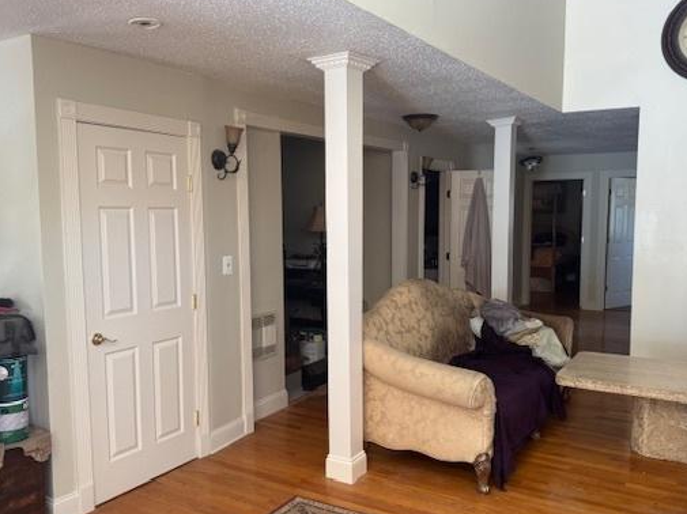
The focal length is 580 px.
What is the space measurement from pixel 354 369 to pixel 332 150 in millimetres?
1193

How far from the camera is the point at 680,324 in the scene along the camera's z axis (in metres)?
4.25

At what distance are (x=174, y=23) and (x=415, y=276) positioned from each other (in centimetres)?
400

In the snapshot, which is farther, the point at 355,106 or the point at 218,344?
the point at 218,344

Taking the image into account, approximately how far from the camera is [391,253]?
5.87 metres

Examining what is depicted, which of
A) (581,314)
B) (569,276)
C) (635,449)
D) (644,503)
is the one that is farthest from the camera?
(569,276)

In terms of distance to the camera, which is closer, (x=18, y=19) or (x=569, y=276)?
(x=18, y=19)

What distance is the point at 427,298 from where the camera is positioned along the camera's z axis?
396 cm

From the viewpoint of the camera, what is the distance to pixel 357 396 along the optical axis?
10.5 ft

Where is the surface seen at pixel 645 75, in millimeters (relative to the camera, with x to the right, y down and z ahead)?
(2245, -1349, 4314)

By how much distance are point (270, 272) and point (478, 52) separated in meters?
2.08

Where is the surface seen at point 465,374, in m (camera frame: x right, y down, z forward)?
(0.64, 0.61, 3.00)

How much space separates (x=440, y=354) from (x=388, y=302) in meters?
0.57

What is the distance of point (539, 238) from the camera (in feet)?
33.3

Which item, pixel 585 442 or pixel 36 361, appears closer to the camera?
pixel 36 361

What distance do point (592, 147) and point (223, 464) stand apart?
5992 mm

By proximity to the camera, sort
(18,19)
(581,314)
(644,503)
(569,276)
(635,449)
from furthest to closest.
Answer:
(569,276), (581,314), (635,449), (644,503), (18,19)

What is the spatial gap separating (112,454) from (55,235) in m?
1.18

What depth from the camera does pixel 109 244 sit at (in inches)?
117

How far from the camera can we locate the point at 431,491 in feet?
10.1

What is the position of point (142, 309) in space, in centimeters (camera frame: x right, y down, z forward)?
(-110, 29, 315)

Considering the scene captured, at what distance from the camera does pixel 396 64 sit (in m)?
3.12

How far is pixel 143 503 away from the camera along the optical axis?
2.97 metres
